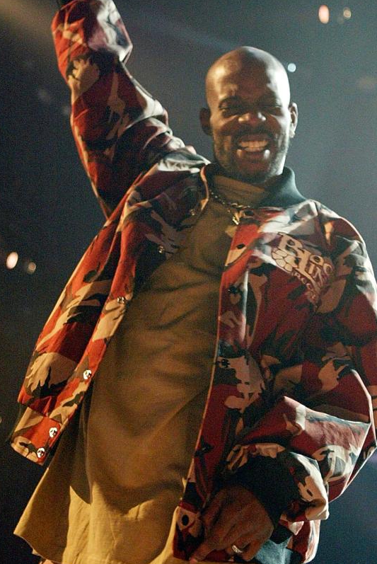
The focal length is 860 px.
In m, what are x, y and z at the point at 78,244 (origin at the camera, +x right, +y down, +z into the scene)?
(-0.46, -0.16, 3.61)

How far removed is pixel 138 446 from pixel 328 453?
35 cm

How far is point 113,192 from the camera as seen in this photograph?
6.54 ft

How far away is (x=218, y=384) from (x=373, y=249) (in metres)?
3.04

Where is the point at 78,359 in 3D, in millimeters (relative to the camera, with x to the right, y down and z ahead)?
(-215, 152, 1682)

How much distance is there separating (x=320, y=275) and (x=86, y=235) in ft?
6.71

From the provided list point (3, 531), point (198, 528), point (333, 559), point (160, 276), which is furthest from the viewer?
point (333, 559)

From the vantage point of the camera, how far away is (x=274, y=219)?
1784 millimetres

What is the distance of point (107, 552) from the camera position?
1.44m

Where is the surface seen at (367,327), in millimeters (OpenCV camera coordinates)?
(330, 83, 1577)

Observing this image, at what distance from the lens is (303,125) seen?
3.93m

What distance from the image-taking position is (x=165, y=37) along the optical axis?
3.73 meters

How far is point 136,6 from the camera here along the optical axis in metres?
3.85

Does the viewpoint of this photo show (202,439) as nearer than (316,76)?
Yes

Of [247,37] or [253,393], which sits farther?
[247,37]

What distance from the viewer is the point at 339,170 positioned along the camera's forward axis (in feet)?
13.9

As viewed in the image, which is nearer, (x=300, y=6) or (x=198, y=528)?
(x=198, y=528)

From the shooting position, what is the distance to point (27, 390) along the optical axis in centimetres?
166

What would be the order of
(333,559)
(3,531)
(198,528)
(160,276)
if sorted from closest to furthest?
(198,528)
(160,276)
(3,531)
(333,559)

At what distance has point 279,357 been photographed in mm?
1597

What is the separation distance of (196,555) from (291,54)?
289 centimetres

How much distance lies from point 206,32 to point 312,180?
82cm

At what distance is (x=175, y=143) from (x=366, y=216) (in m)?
2.46
